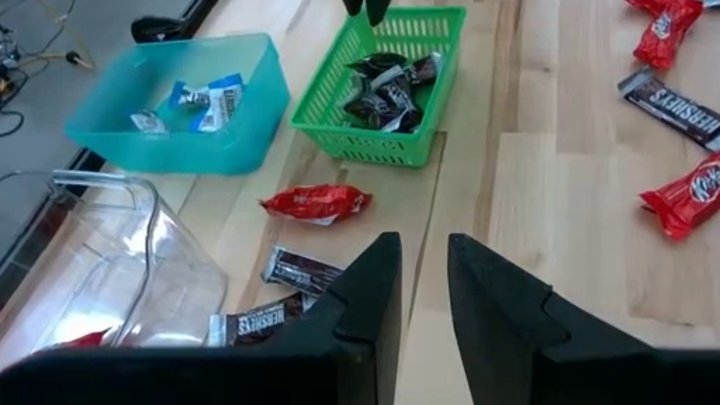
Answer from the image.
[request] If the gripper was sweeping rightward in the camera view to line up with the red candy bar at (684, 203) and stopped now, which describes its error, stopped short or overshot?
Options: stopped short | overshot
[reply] stopped short
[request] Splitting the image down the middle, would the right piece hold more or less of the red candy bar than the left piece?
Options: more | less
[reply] more
